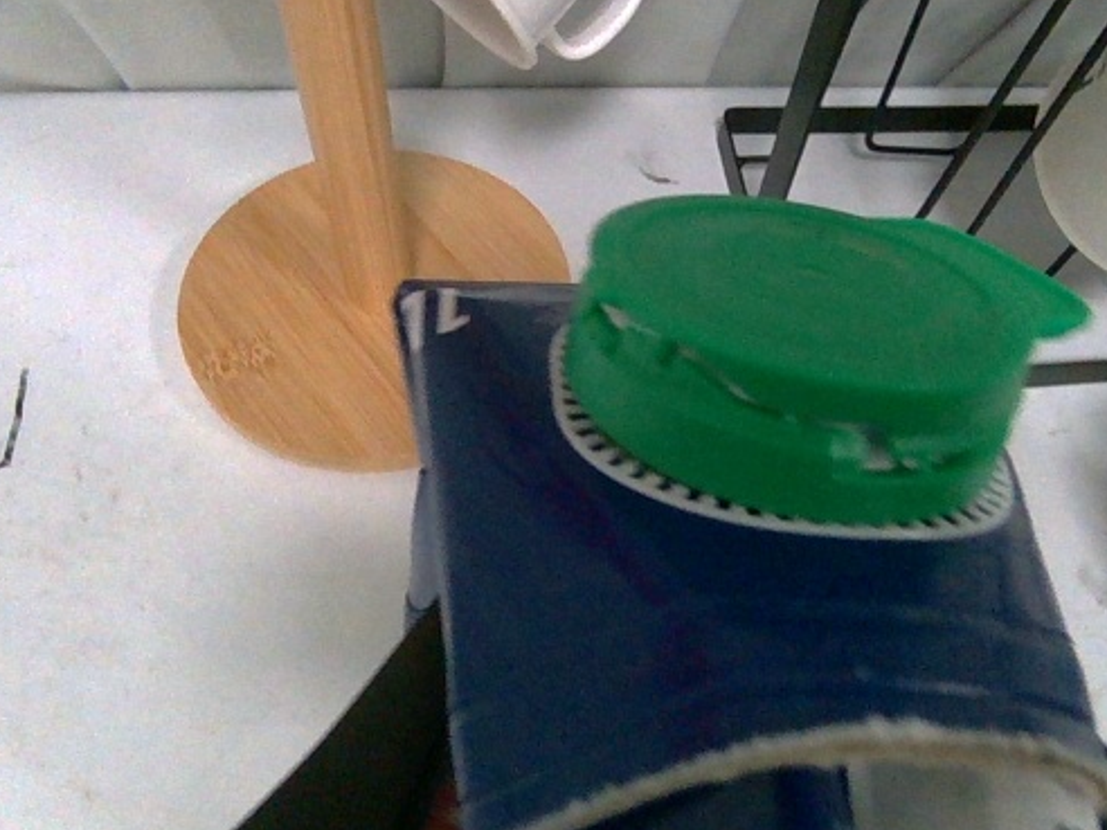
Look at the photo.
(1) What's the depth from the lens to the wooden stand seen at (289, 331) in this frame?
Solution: Looks like 27.9cm.
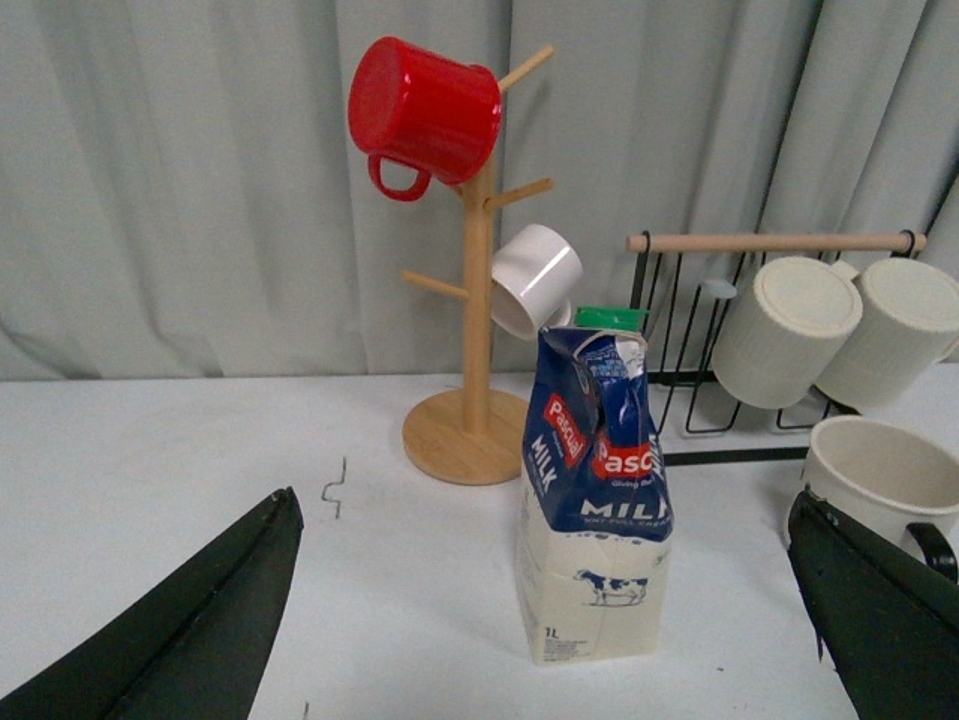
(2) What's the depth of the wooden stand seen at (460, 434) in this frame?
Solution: Looks like 51.0cm.
